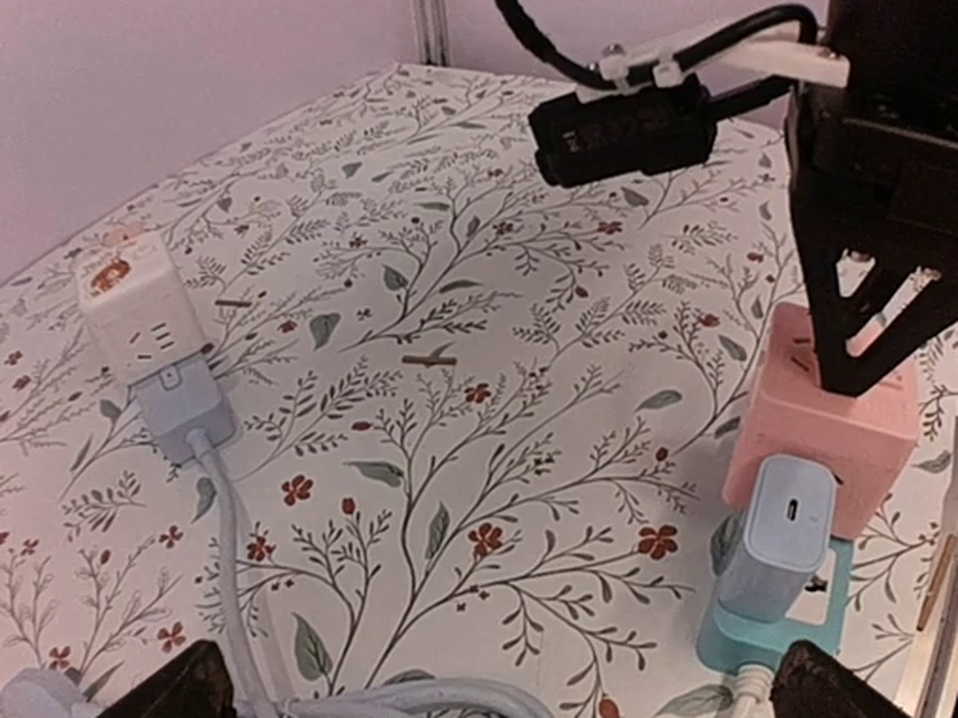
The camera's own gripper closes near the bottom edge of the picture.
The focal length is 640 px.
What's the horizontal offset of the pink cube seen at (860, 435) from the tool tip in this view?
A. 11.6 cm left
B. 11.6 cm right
B
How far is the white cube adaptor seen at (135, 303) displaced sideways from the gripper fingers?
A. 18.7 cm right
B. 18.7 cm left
B
